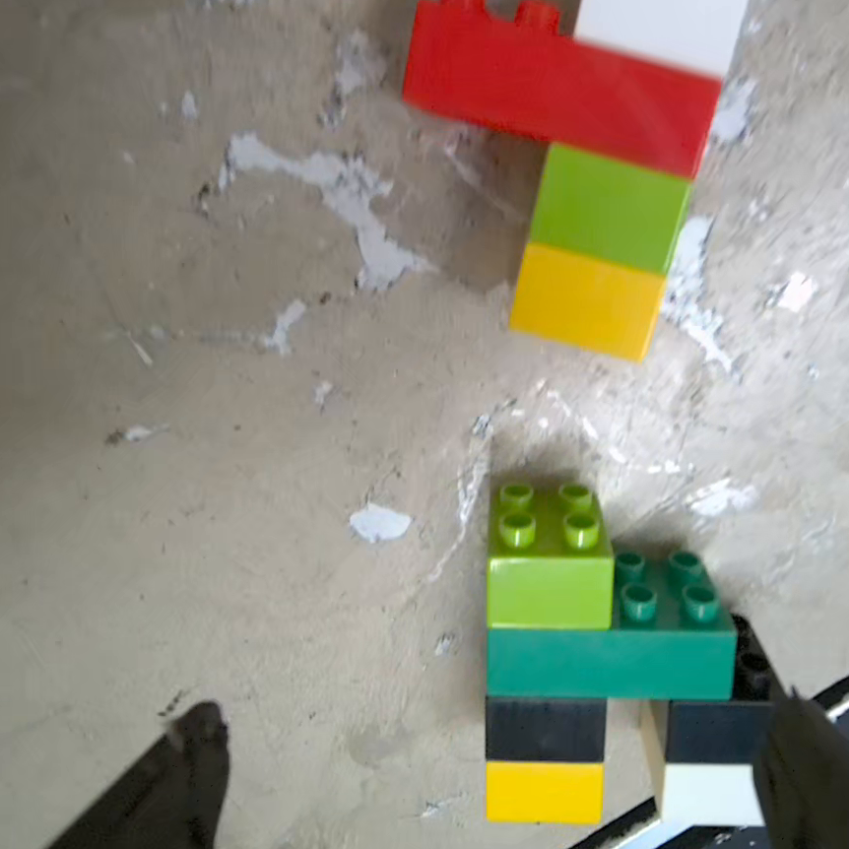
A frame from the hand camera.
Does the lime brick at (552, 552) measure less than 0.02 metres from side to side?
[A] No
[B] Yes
[A] No
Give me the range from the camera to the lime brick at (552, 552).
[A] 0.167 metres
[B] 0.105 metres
[A] 0.167 metres
